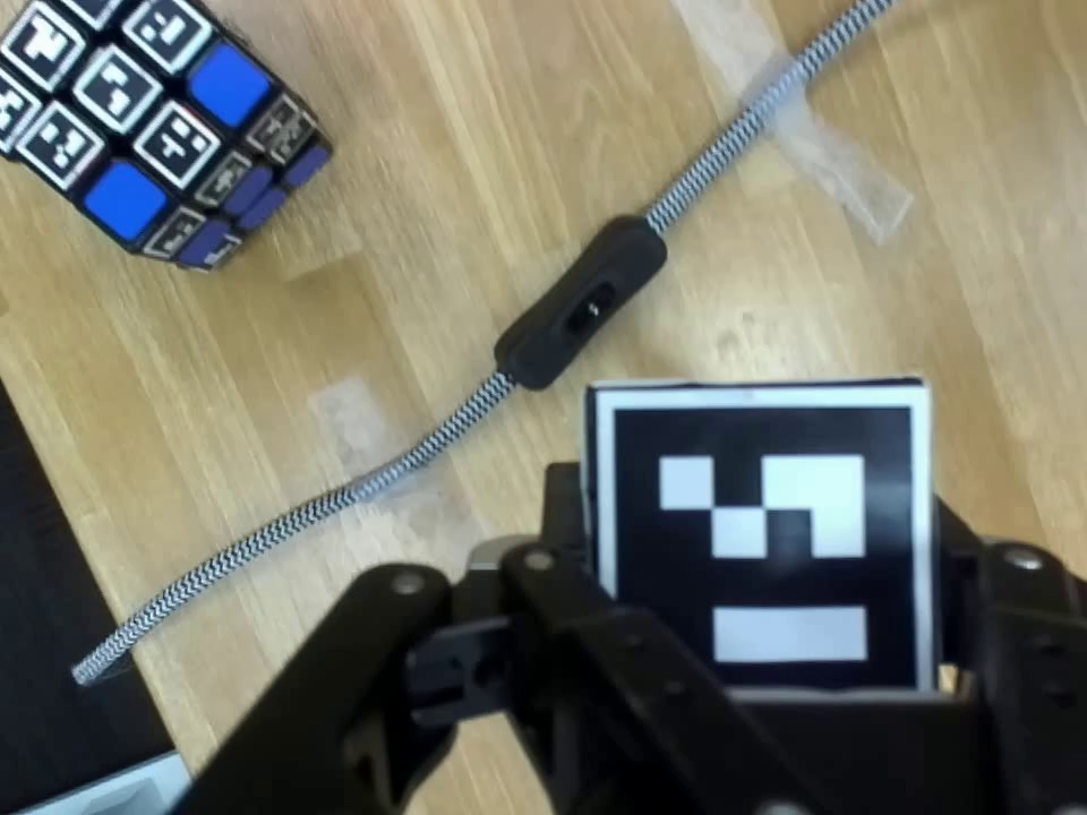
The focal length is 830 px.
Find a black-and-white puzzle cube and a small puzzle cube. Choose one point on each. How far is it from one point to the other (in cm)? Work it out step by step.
Black-and-white puzzle cube: pixel (758, 482), depth ≈ 13.1 cm
Small puzzle cube: pixel (123, 97), depth ≈ 19.0 cm
Gap across the image ≈ 15.6 cm
Depth gap = 19.0 - 13.1 = 5.9 cm
Total distance = √(gap across the image² + depth gap²) = √(15.6² + 5.9²) = 16.7 cm
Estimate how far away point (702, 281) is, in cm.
25.2
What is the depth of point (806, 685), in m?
0.130
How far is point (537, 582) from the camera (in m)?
0.117
